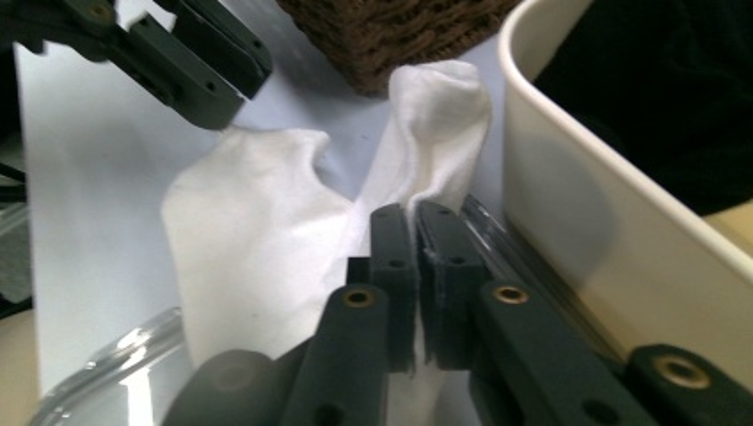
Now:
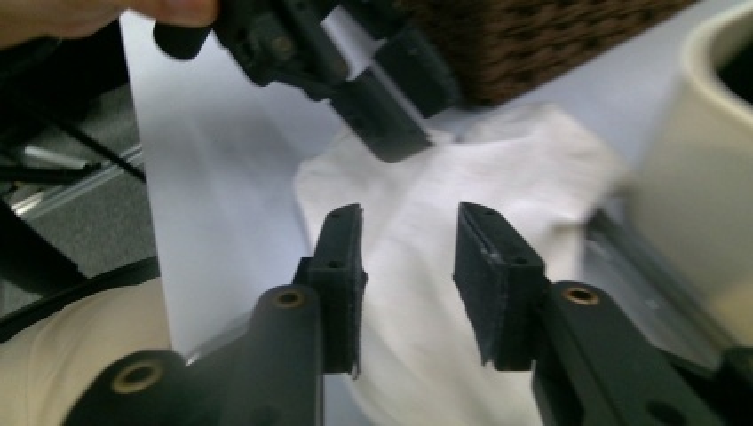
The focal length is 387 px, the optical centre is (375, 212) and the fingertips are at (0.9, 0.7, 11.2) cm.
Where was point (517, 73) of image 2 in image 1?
[398, 61]
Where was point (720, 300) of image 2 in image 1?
[581, 292]
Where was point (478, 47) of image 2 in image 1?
[347, 35]
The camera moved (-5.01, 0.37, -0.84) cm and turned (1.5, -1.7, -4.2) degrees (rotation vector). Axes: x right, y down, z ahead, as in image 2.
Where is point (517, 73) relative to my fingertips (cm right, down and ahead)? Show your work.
Same point in image 1: (398, 61)
Lens distortion: small
Without the rotation = (398, 61) rotated by (-1.5, 1.7, 4.2) degrees = (420, 75)
Shift in x = 420 - 517 = -97 px
Pixels from centre = 420 - 375 = 45 px
Depth = (focal length * move right - pixels from centre * move ahead) / shift = (387 * (-5.01) - 45 * (-0.84)) / (-97) = (-1938.87 - (-37.8)) / (-97) = -1901.07 / (-97) = 19.6 cm
Right of the camera = (x - centre x) * depth / focal length = (517 - 375) * 19.6 / 387 = 7.2 cm
Down from the camera = (y - centre y) * depth / focal length = (73 - 212) * 19.6 / 387 = -7.0 cm
Offset = (right, down, depth) - fingertips = (7.2, -7.0, 19.6) - (0.9, 0.7, 11.2) = (6.3, -7.7, 8.4) cm
Between the fingers? no
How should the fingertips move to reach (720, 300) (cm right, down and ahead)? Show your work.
Same point in image 1: (581, 292)
Lens distortion: small
Without the rotation = (581, 292) rotated by (-1.5, 1.7, 4.2) degrees = (590, 320)
Shift in x = 590 - 720 = -130 px
Pixels from centre = 590 - 375 = 215 px
Depth = (focal length * move right - pixels from centre * move ahead) / shift = (387 * (-5.01) - 215 * (-0.84)) / (-130) = (-1938.87 - (-180.6)) / (-130) = -1758.27 / (-130) = 13.5 cm
Right of the camera = (x - centre x) * depth / focal length = (720 - 375) * 13.5 / 387 = 12.0 cm
Down from the camera = (y - centre y) * depth / focal length = (300 - 212) * 13.5 / 387 = 3.1 cm
Offset = (right, down, depth) - fingertips = (12.0, 3.1, 13.5) - (0.9, 0.7, 11.2) = (11.1, 2.4, 2.3) cm
Between the fingers? no
